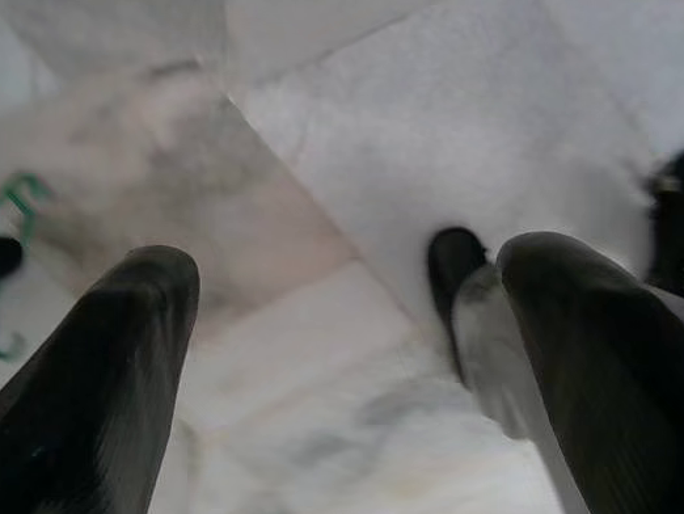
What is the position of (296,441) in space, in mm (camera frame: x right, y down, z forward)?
(-56, 226, 663)

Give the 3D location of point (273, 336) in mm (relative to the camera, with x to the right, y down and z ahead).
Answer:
(-83, 94, 639)

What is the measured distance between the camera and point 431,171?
0.602 metres

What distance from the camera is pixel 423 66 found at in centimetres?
58.3

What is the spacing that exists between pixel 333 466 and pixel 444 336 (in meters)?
0.214

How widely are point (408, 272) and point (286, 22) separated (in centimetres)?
31.1

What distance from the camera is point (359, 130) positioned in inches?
23.43

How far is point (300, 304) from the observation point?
63.1cm

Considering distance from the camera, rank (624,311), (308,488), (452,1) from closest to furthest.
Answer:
(624,311) < (452,1) < (308,488)

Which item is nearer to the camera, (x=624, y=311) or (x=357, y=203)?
(x=624, y=311)

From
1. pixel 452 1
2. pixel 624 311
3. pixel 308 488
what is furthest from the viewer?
pixel 308 488

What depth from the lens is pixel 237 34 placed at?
0.580m

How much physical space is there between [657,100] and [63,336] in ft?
2.180

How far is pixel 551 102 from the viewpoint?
58.7 centimetres

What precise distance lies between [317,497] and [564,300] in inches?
26.28

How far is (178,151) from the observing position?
604mm

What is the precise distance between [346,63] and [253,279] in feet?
0.880

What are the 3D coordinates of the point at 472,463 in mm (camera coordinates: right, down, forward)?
(157, 249, 662)

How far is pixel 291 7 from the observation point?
574 mm

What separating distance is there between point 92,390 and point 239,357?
0.602 meters

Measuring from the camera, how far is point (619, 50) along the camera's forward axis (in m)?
0.576
